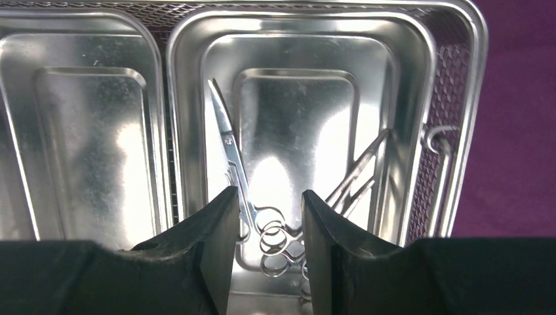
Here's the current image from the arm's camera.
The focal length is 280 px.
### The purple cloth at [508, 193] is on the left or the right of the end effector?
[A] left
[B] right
B

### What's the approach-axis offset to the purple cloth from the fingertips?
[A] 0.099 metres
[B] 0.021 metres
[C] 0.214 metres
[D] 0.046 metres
D

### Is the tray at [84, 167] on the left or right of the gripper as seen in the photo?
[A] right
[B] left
B

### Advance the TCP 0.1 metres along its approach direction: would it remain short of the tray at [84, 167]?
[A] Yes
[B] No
B

